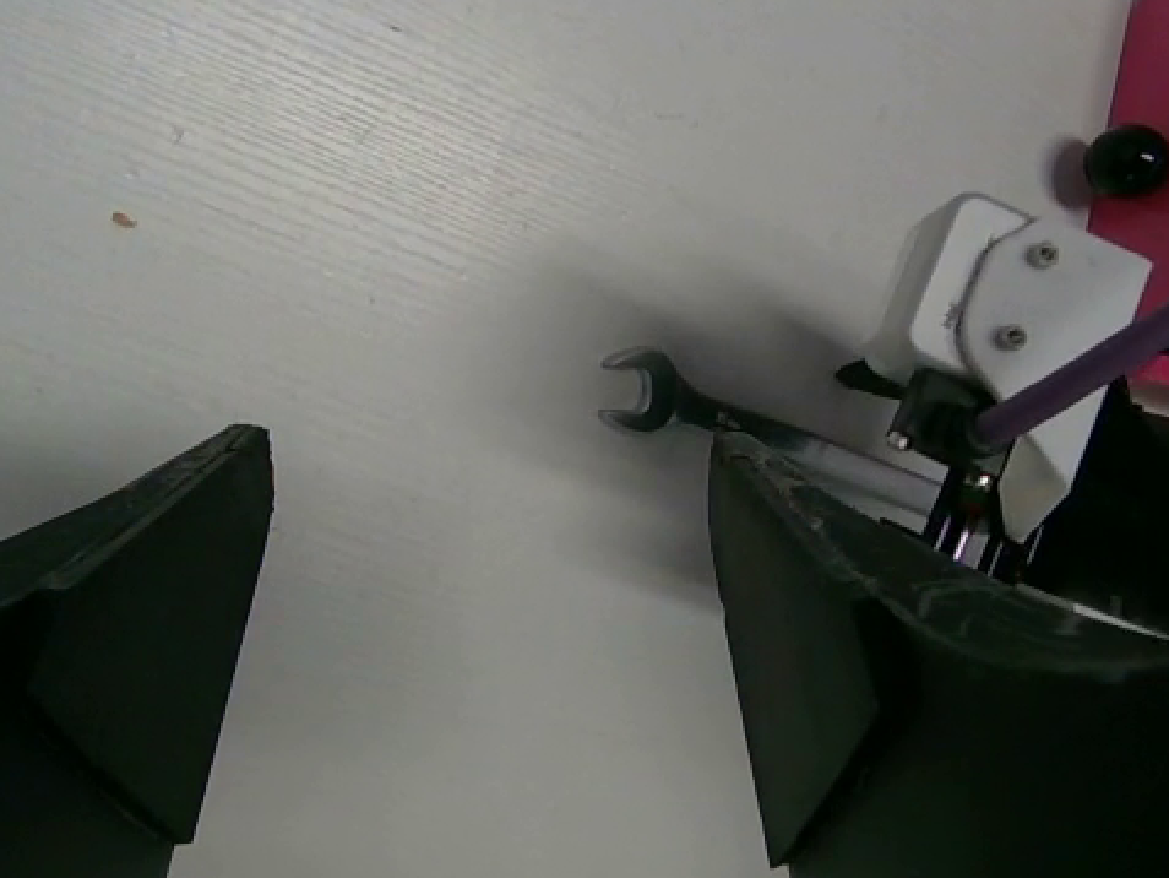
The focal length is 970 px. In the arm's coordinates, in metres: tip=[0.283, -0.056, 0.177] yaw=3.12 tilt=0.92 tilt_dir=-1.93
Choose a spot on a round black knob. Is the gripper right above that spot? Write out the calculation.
Round black knob: at (1131, 158)
Spot straight below the gripper: (298, 376)
Offset right in the picture ≈ 0.318 m
Offset up in the picture ≈ 0.079 m
Picture right, in the arm's axes = (cos(yaw), sin(yaw)) = (cos(3.12), sin(3.12)) = (-1.000, 0.022)
Picture up, in the arm's axes = (-sin(yaw), cos(yaw)) = (-0.022, -1.000)
Move = offset right × picture right + offset up × picture up = 0.318 × (-1.000, 0.022) + 0.079 × (-0.022, -1.000) = (-0.320, -0.072) m
Goal = tip + move = (0.283, -0.056) + (-0.320, -0.072) = (-0.037, -0.128) m
Length of the move = √((-0.320)² + (-0.072)²) = 0.328 m
Lined up (within 0.02 m)? 0.328 ≥ 0.02, so no
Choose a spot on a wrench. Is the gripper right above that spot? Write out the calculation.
Wrench: at (667, 403)
Spot straight below the gripper: (298, 376)
Offset right in the picture ≈ 0.128 m
Offset up in the picture ≈ -0.013 m
Picture right, in the arm's axes = (cos(yaw), sin(yaw)) = (cos(3.12), sin(3.12)) = (-1.000, 0.022)
Picture up, in the arm's axes = (-sin(yaw), cos(yaw)) = (-0.022, -1.000)
Move = offset right × picture right + offset up × picture up = 0.128 × (-1.000, 0.022) + (-0.013) × (-0.022, -1.000) = (-0.128, 0.016) m
Goal = tip + move = (0.283, -0.056) + (-0.128, 0.016) = (0.155, -0.040) m
Length of the move = √((-0.128)² + 0.016²) = 0.129 m
Lined up (within 0.02 m)? 0.129 ≥ 0.02, so no
